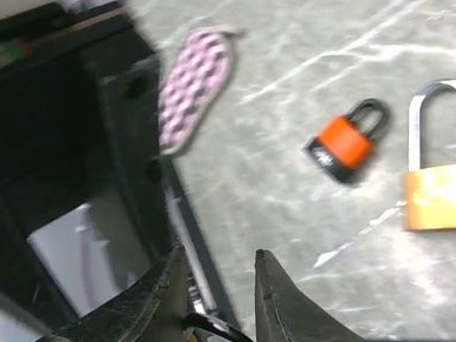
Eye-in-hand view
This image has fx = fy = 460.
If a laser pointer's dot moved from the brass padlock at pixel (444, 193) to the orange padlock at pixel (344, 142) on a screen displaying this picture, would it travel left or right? left
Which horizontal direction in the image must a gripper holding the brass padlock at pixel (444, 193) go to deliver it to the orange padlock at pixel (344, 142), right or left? left
